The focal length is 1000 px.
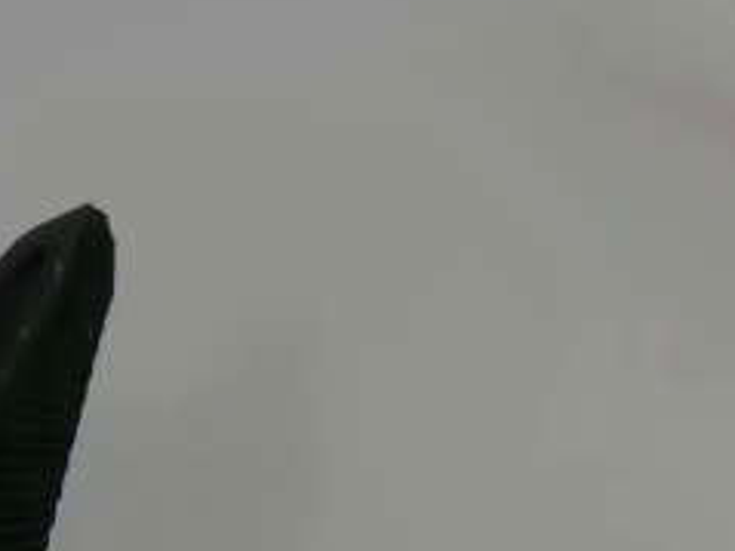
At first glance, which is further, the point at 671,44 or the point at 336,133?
the point at 671,44

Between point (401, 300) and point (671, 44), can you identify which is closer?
point (401, 300)

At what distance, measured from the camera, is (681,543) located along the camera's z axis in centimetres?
24.9

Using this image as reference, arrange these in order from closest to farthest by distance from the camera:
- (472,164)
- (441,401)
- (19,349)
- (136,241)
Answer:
(19,349)
(441,401)
(136,241)
(472,164)

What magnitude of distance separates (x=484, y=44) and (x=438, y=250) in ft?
0.453

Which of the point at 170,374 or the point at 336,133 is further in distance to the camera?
the point at 336,133

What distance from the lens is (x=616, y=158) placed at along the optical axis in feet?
1.214

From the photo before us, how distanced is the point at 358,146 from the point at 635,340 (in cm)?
13.5

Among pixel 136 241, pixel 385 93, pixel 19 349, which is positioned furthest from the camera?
pixel 385 93

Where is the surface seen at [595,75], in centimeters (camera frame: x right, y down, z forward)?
(9.5, -8.3, 41.3)

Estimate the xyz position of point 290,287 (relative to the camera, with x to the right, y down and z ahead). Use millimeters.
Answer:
(-25, 4, 324)

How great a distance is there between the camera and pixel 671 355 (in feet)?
0.970

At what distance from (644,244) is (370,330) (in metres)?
0.100

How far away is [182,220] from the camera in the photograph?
352 mm

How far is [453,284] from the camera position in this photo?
322 mm

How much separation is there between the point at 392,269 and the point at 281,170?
0.229 feet

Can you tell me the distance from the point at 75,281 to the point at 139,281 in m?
0.229

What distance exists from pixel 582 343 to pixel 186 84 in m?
0.208

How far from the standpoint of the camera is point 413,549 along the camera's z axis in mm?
251

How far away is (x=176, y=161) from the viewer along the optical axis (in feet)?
1.240

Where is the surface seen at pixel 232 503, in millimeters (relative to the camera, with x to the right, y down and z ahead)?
(-36, 60, 264)

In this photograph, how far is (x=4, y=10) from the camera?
0.472m

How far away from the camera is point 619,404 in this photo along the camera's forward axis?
0.283 meters
